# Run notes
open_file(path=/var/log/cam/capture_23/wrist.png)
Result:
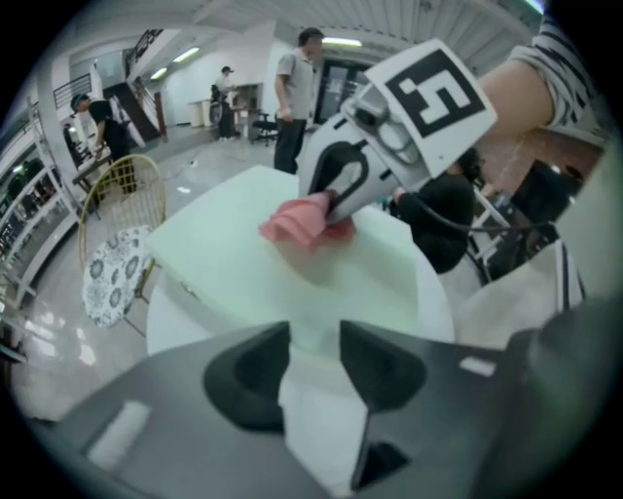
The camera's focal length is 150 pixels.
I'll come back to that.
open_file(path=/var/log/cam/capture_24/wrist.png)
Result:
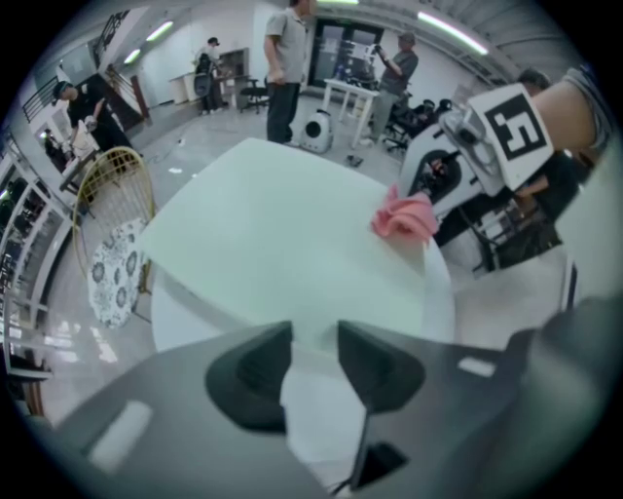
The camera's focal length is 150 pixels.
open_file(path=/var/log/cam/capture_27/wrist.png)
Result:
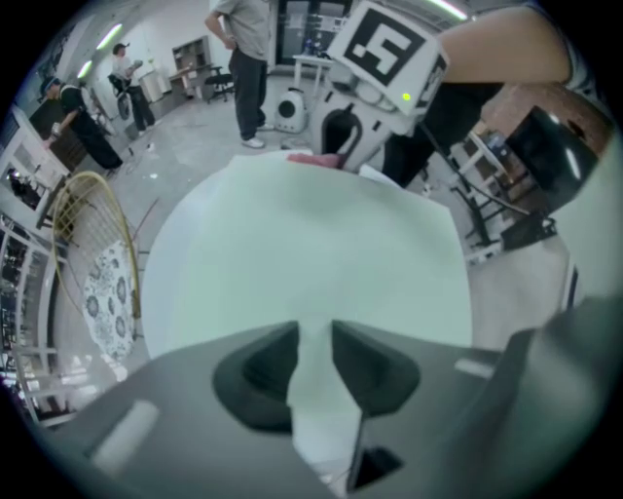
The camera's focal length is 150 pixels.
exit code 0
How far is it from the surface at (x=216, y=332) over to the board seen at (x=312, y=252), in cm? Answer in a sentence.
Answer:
They're about 11.4 cm apart.
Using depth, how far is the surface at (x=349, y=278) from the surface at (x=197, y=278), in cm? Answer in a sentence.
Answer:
It comes to 14.3 cm.
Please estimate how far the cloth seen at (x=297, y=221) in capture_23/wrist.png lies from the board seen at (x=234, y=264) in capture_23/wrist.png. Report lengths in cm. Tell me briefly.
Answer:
About 7.7 cm.
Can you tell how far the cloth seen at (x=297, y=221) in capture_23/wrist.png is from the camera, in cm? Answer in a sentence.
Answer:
The cloth seen at (x=297, y=221) in capture_23/wrist.png sits about 12.7 cm away.
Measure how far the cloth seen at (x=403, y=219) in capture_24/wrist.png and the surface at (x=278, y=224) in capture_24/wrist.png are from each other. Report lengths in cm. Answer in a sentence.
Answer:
My estimate is 12.3 cm.
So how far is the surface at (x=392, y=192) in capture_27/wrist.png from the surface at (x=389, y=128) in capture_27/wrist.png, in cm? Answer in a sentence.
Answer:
That's roughly 7.8 cm.
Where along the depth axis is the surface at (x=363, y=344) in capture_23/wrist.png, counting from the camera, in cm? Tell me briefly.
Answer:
Looks like 6.9 cm.
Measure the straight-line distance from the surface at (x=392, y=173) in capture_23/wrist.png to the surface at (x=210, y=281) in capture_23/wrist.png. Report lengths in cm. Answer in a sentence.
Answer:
I'd say 19.6 cm.
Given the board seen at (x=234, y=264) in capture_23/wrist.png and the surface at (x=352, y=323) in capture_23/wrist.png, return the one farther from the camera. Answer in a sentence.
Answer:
The farther one is the board seen at (x=234, y=264) in capture_23/wrist.png.
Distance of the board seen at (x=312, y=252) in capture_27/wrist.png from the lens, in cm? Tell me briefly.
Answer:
Somewhere near 13.4 cm.
